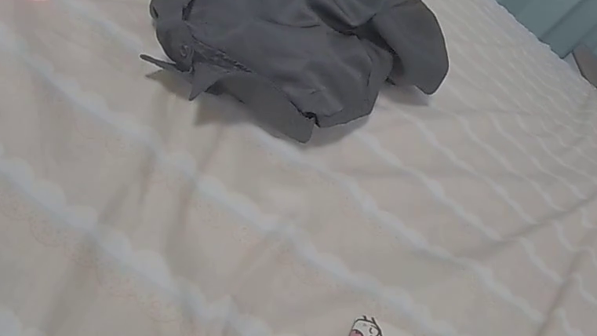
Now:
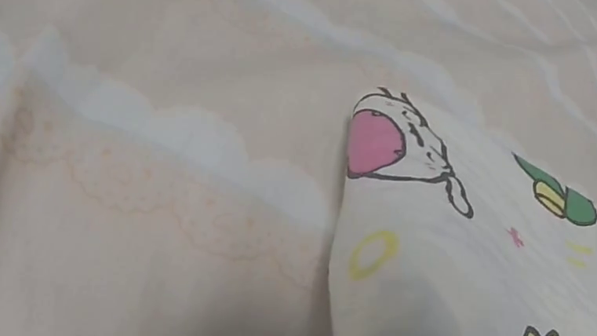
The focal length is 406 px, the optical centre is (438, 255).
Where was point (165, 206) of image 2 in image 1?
out of view
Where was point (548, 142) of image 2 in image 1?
[475, 323]
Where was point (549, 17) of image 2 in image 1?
[500, 215]
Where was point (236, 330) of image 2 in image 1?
out of view
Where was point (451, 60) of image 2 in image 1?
[415, 281]
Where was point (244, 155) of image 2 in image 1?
out of view
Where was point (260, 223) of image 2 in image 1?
out of view
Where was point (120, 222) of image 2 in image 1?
out of view
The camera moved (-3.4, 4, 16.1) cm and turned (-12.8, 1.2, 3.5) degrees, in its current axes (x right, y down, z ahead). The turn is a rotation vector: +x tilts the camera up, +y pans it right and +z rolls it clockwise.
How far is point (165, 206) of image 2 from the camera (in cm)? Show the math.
In image 1: out of view, so can't triangulate
Estimated depth ≈ 8.6 cm
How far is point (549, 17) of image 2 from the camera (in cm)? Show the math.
In image 1: (500, 215)
Lens distortion: too large to triangulate
Estimated depth ≈ 30.2 cm
